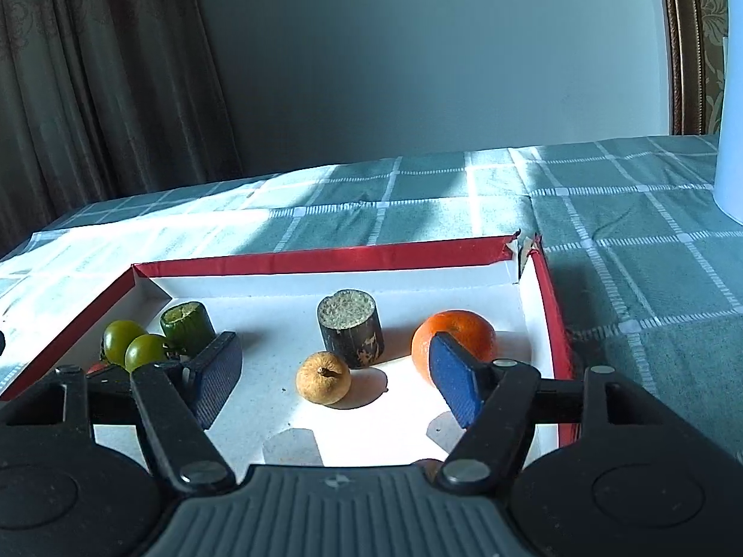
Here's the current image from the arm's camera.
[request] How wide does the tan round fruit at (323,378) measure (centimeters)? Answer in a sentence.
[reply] Measured across, the tan round fruit at (323,378) comes to 2.8 centimeters.
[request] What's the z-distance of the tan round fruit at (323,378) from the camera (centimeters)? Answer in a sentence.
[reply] In camera coordinates, the tan round fruit at (323,378) has a depth of 21.7 centimeters.
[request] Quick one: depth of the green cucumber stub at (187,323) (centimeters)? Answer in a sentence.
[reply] Along the camera's viewing axis, the green cucumber stub at (187,323) is 26.8 centimeters out.
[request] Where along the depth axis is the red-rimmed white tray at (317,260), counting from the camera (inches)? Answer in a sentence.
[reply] The range from the camera to the red-rimmed white tray at (317,260) is 12.6 inches.
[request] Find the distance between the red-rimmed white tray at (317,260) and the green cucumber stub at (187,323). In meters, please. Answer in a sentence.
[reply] Measured point to point, the red-rimmed white tray at (317,260) and the green cucumber stub at (187,323) are 0.103 meters apart.
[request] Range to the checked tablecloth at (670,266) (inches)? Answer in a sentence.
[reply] The checked tablecloth at (670,266) appears at a camera distance of 10.1 inches.
